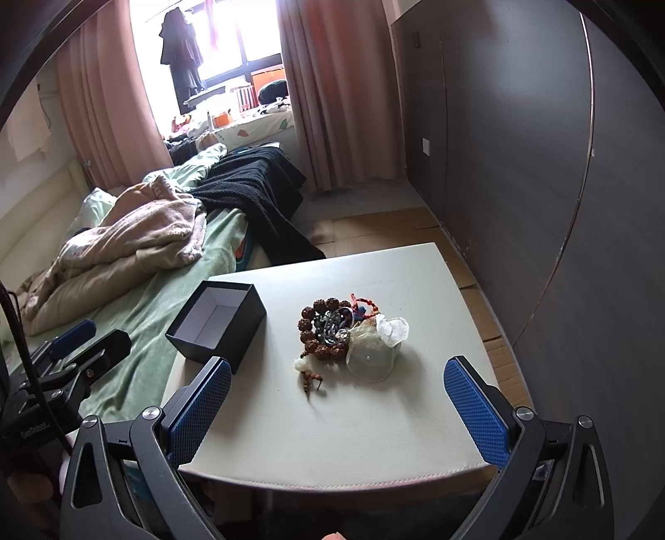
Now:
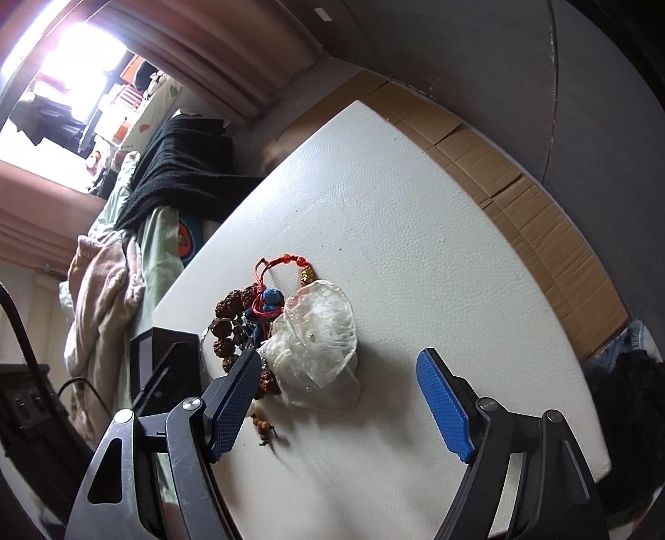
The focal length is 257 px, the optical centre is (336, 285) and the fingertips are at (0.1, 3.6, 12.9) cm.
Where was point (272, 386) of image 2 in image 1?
[338, 354]
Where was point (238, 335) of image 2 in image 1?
[317, 322]
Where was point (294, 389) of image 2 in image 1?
[353, 358]
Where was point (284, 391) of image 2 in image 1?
[349, 356]
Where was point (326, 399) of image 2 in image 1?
[370, 369]
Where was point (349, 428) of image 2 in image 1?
[374, 391]
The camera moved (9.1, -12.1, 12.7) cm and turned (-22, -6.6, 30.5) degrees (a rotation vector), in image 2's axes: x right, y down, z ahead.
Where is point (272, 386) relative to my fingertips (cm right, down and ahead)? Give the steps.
In image 1: (338, 354)
Lens distortion: small
With the camera's turn undone = (338, 354) rotated by (22, 6.6, -30.5) degrees = (375, 240)
Disparity in y = 240 - 386 = -146 px
Pixels from centre = 240 - 285 = -45 px
Depth = (focal length * move down - pixels from centre * move ahead) / disparity = (257 * (-12.1) - (-45) * 12.7) / (-146) = (-3109.7 - (-571.5)) / (-146) = -2538.2 / (-146) = 17.4 cm
Right of the camera ~ -4.6 cm
Down from the camera ~ 7.4 cm
Offset = (right, down, depth) - fingertips = (-4.6, 7.4, 17.4) - (0.1, 3.6, 12.9) = (-4.7, 3.8, 4.5) cm
Between the fingers? no
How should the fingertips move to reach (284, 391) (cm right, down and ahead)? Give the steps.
In image 1: (349, 356)
Lens distortion: small
With the camera's turn undone = (349, 356) rotated by (22, 6.6, -30.5) degrees = (386, 236)
Disparity in y = 236 - 391 = -155 px
Pixels from centre = 236 - 285 = -49 px
Depth = (focal length * move down - pixels from centre * move ahead) / disparity = (257 * (-12.1) - (-49) * 12.7) / (-155) = (-3109.7 - (-622.3)) / (-155) = -2487.4 / (-155) = 16.0 cm
Right of the camera ~ -3.5 cm
Down from the camera ~ 7.1 cm
Offset = (right, down, depth) - fingertips = (-3.5, 7.1, 16.0) - (0.1, 3.6, 12.9) = (-3.6, 3.5, 3.1) cm
Between the fingers? no
